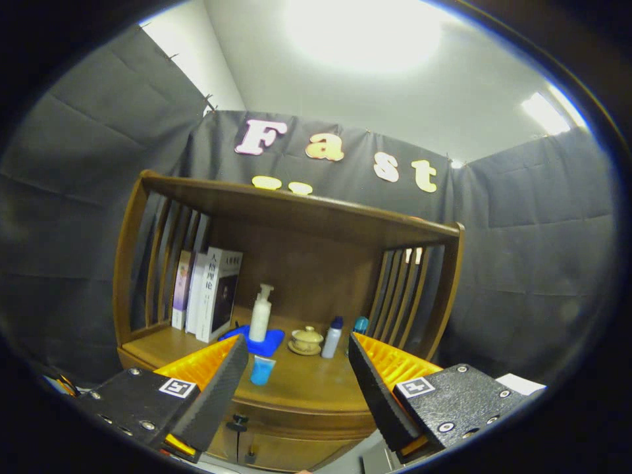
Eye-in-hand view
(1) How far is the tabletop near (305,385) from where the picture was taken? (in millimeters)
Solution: approximately 332 millimeters
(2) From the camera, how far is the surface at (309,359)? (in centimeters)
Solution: approximately 46.0 centimeters
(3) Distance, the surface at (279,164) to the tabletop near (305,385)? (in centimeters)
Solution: approximately 106.0 centimeters
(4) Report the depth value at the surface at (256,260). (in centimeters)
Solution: approximately 61.3 centimeters
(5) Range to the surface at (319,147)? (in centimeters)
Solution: approximately 108.3 centimeters
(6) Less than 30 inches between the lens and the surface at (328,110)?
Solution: no
